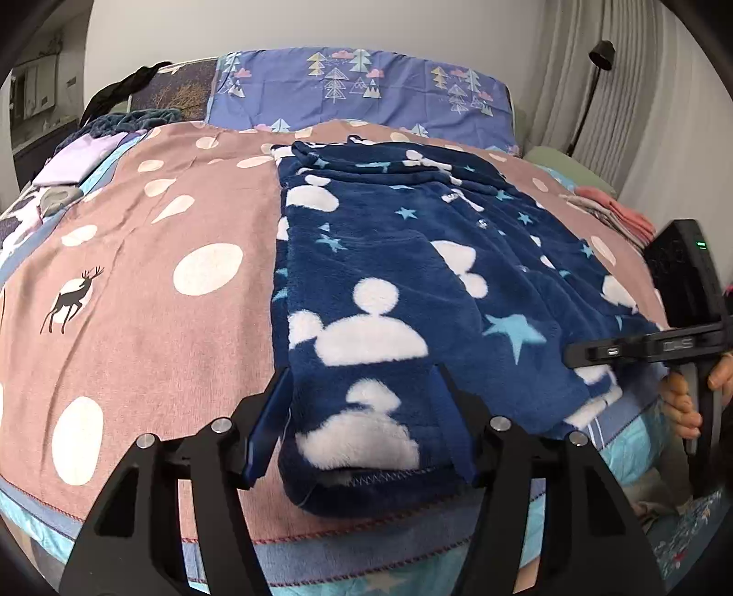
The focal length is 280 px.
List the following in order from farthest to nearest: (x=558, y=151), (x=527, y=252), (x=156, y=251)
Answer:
(x=558, y=151), (x=527, y=252), (x=156, y=251)

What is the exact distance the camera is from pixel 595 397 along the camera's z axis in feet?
0.505

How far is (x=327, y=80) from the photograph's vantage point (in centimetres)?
94.3

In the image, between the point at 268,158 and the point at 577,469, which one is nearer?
the point at 577,469

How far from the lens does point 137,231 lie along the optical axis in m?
0.275

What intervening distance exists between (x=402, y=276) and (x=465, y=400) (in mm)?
125

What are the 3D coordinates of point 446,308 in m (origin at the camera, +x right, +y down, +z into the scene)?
(0.054, 0.006, 0.179)

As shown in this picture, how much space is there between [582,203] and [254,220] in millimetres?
793

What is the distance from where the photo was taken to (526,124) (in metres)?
1.229

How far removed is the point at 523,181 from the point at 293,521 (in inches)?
40.10

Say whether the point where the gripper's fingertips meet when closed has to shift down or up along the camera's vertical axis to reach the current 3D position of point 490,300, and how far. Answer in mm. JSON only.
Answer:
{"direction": "up", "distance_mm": 34}

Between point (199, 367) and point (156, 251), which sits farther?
point (156, 251)

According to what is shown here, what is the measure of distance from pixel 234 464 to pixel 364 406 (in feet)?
0.242

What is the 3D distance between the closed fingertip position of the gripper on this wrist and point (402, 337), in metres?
0.040

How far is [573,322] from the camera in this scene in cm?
20.0

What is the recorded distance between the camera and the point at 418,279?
7.89 inches

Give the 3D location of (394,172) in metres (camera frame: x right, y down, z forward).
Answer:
(0.046, -0.184, 0.382)

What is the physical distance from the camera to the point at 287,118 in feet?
3.150

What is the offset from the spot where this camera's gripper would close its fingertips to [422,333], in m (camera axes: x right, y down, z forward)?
(0.035, -0.014, 0.034)

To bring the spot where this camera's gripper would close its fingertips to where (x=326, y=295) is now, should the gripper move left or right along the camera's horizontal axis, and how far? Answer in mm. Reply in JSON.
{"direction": "left", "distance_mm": 24}

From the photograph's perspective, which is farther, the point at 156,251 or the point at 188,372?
the point at 156,251

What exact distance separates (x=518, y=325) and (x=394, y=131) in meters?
0.810

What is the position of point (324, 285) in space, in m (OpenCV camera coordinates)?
(-0.026, -0.009, 0.189)

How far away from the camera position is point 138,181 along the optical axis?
1.346ft

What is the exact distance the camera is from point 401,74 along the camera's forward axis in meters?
0.991

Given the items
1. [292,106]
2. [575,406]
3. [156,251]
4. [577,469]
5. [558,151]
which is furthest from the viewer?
[558,151]

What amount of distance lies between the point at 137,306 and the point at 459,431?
248 millimetres
